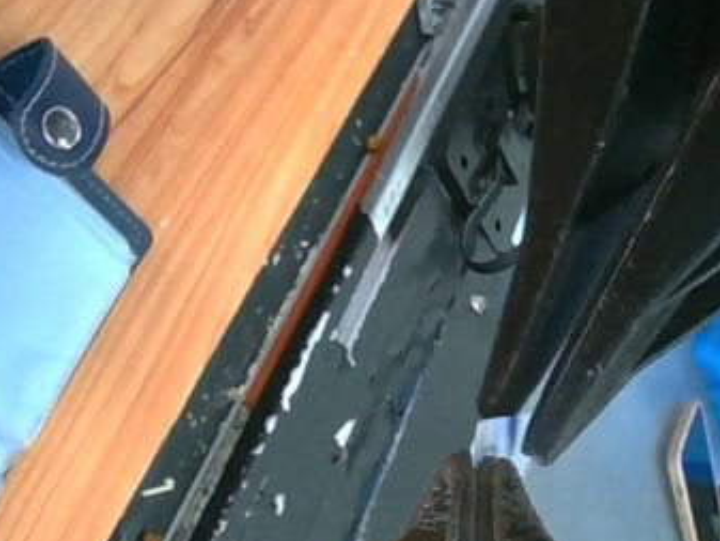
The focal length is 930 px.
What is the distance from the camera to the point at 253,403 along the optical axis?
1.078ft

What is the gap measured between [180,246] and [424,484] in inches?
6.20

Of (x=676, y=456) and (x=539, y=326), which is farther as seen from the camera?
(x=676, y=456)

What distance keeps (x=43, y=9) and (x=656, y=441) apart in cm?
50.9

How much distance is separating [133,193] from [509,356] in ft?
0.485

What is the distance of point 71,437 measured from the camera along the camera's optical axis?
25.7 cm

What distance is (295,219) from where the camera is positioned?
0.345 meters

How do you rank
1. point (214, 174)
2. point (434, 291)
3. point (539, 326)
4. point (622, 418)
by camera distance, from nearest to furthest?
1. point (539, 326)
2. point (214, 174)
3. point (434, 291)
4. point (622, 418)

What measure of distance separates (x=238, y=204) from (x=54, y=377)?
0.094 meters

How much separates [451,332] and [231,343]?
0.415ft

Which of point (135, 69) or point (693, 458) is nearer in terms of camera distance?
point (135, 69)

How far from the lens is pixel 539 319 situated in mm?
166

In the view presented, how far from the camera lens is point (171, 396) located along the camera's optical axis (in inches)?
11.23

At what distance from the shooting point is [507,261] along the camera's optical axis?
1.460 feet

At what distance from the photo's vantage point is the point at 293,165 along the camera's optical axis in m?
0.338

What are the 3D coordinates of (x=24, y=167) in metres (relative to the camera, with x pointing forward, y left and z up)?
(0.240, 0.080, 0.024)

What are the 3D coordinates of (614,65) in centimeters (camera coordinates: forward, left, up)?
(14.3, -4.0, 3.2)

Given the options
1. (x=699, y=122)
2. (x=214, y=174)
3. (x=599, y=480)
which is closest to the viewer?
(x=699, y=122)

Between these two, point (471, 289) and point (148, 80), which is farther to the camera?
point (471, 289)

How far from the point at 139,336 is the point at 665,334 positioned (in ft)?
0.519

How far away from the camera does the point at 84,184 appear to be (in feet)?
0.848

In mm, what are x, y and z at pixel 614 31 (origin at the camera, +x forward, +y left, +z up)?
(140, -39, 36)

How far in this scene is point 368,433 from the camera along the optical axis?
0.364 metres
